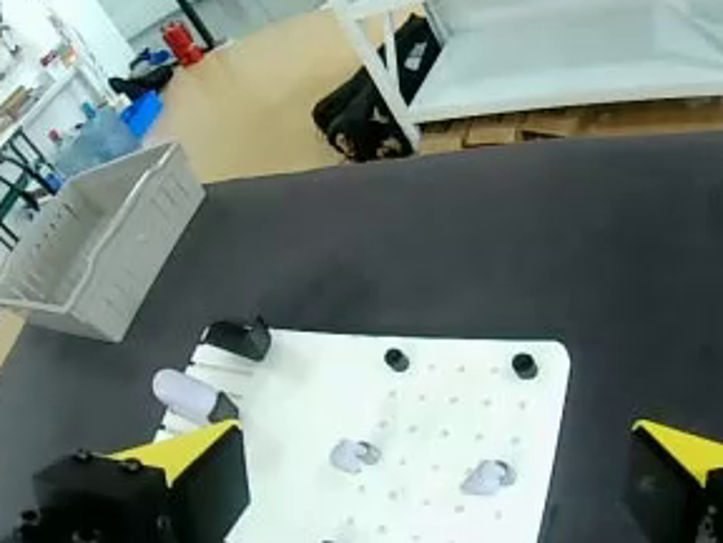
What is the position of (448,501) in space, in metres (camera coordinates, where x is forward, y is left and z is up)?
(0.253, -0.041, -0.119)

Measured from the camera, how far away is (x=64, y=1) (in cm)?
374.9

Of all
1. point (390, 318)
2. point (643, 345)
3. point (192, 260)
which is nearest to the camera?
point (643, 345)

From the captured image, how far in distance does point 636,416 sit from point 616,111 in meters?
1.477

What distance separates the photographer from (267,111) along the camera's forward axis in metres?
2.680

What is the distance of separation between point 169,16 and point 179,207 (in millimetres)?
4244

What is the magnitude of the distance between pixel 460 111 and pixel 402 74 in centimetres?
31.4

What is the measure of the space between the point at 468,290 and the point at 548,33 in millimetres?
1610

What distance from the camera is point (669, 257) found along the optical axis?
0.276m

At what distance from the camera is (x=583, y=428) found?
0.802 feet

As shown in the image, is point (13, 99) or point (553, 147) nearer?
point (553, 147)

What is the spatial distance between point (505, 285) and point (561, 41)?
153.6cm

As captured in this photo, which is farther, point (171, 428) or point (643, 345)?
point (171, 428)

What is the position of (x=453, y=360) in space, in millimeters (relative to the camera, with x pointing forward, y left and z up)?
(305, -53, -52)

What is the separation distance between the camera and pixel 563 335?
28.4 centimetres

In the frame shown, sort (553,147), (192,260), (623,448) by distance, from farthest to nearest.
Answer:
(192,260) > (553,147) > (623,448)

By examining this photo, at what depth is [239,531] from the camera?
30.3cm

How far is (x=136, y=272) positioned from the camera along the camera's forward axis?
1.788 feet

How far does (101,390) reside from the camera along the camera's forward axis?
48.8cm

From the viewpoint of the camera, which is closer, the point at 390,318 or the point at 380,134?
the point at 390,318

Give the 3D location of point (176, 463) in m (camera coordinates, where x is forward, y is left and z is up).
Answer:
(0.089, 0.035, -0.035)

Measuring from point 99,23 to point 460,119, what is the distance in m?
4.077

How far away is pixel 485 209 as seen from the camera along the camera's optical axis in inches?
14.86
